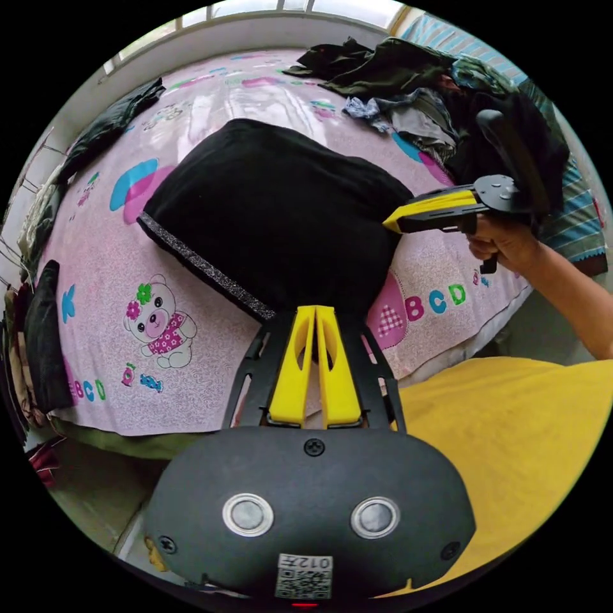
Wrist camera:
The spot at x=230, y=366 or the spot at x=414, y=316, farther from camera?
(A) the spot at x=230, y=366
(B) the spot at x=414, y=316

(B)

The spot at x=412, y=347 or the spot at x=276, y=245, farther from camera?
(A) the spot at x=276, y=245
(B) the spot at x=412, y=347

(B)

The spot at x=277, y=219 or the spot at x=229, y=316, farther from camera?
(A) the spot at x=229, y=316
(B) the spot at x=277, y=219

(A)

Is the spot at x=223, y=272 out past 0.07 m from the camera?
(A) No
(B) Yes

(B)

